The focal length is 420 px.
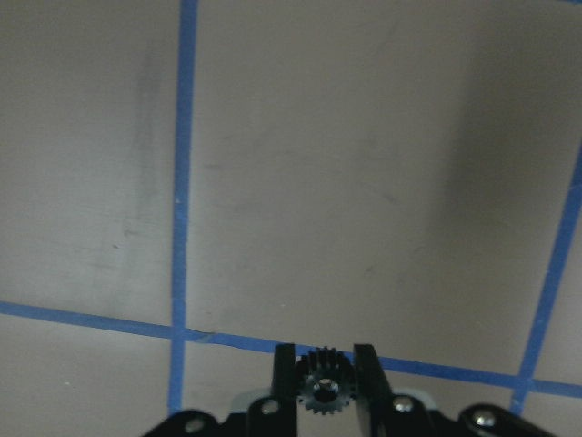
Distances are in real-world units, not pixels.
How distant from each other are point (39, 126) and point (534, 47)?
11.70 inches

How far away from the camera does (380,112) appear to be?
24.8 cm

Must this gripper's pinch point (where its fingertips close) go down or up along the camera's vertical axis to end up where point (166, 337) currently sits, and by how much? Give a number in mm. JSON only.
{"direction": "down", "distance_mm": 26}

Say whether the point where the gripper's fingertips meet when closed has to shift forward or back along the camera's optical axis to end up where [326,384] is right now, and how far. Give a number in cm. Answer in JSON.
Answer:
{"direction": "back", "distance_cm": 2.4}

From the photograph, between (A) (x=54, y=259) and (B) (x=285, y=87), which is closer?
(B) (x=285, y=87)

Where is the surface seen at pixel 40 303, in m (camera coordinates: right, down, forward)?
(-0.179, 0.060, 0.299)

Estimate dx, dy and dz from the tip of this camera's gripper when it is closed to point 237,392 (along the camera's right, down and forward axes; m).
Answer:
(-0.052, 0.068, 0.145)

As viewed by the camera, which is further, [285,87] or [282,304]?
[282,304]

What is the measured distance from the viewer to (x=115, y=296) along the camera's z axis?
29.3 cm

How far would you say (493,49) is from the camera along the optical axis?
0.235 metres

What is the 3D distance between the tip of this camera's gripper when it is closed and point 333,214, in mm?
123

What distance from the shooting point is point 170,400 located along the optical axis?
312mm

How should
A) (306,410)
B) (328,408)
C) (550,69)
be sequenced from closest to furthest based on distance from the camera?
(306,410) → (328,408) → (550,69)

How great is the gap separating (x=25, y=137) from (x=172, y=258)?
0.393 ft

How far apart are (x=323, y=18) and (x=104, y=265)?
21.1 cm

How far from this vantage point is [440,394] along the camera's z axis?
294 mm

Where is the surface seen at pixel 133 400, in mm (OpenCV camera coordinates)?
(-119, 135, 314)

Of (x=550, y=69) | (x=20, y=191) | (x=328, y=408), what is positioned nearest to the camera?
(x=328, y=408)

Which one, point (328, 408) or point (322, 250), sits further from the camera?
point (322, 250)

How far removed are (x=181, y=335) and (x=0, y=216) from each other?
0.478ft

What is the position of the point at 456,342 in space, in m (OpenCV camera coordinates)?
(0.109, 0.083, 0.283)

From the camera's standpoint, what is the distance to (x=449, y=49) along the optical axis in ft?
0.776

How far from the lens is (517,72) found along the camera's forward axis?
237mm

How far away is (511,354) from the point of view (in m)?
0.282

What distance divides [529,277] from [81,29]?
0.313m

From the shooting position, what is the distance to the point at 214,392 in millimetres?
307

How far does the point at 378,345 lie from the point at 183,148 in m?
0.182
